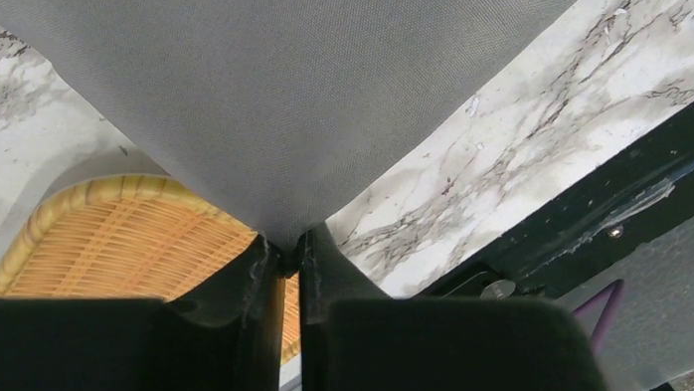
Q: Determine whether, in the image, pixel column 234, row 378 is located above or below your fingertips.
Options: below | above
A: below
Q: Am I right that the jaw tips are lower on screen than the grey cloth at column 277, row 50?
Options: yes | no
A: yes
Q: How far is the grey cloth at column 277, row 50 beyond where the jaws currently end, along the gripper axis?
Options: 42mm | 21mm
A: 42mm
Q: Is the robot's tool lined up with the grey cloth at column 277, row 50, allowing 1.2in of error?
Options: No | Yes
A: No
